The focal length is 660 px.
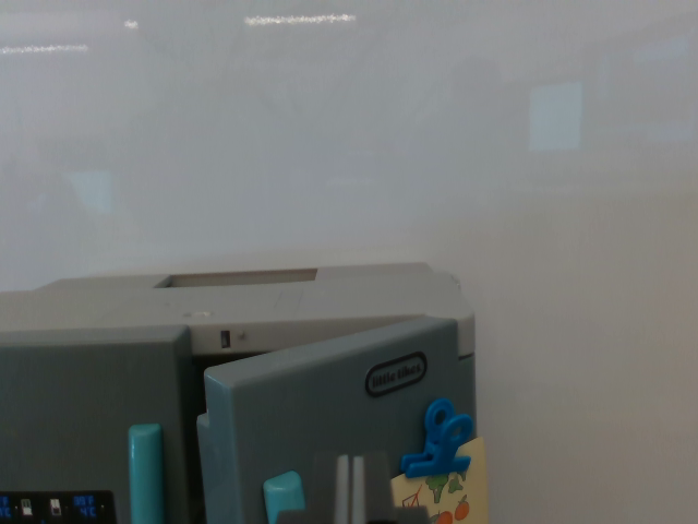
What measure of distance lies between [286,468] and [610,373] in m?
0.327

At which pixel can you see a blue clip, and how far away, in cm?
(442, 437), 34.3 cm

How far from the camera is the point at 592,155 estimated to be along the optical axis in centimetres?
49.3

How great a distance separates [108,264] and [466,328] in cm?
30.3

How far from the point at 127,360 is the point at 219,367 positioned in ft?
0.223

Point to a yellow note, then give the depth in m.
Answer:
[454,497], 0.358 m

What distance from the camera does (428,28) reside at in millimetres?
479

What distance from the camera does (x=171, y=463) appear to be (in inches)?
13.83

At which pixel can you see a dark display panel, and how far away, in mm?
[60,508], 350 mm

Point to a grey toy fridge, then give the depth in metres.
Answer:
[327, 295], 0.416 metres

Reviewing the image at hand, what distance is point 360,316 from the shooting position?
0.361 metres

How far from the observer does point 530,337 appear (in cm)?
52.5

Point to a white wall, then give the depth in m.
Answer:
(436, 142), 0.494 m

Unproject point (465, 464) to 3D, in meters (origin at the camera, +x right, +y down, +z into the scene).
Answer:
(0.059, 0.103, 0.354)

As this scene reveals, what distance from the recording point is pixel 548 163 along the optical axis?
1.624 feet

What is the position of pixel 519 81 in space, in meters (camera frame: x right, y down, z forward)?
(0.120, -0.135, 0.484)

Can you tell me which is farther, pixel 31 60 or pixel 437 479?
pixel 31 60

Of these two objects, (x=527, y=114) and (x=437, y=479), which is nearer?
(x=437, y=479)

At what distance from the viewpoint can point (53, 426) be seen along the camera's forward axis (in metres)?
0.342

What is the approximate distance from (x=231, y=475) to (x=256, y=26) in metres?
0.328

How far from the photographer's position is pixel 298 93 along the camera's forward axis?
1.612 feet

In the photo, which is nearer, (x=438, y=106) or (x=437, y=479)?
(x=437, y=479)
